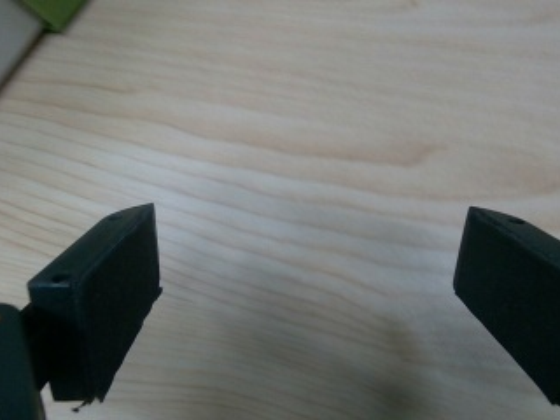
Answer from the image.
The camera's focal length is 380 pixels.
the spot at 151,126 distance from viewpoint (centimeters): 16.3
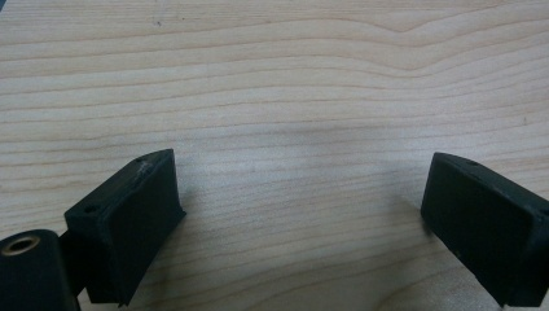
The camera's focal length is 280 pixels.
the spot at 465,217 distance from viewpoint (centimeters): 6.9
